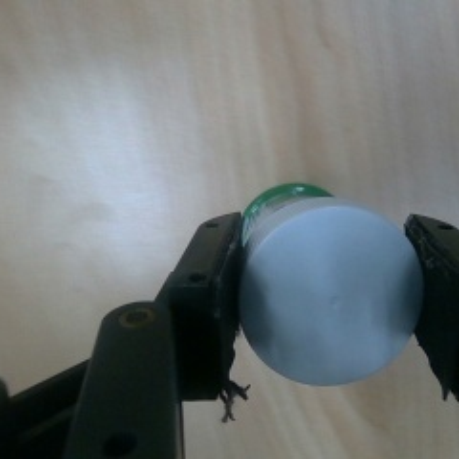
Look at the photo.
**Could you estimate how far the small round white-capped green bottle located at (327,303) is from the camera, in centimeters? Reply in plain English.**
In camera coordinates, the small round white-capped green bottle located at (327,303) has a depth of 8.5 cm.

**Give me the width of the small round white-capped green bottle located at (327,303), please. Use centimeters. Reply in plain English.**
The small round white-capped green bottle located at (327,303) has a width of 3.8 cm.

